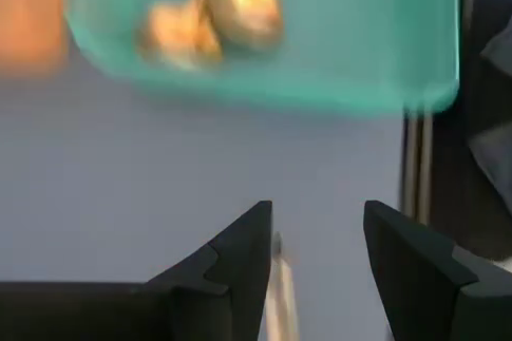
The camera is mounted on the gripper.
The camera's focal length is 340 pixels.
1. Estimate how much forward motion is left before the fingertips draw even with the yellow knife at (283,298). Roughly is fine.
7 centimeters more.
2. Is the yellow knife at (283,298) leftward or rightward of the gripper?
Should be left.
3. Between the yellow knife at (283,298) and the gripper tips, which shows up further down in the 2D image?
The yellow knife at (283,298) is further down in the 2D image.
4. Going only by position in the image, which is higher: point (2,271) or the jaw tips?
In the image, the jaw tips appear higher than point (2,271).
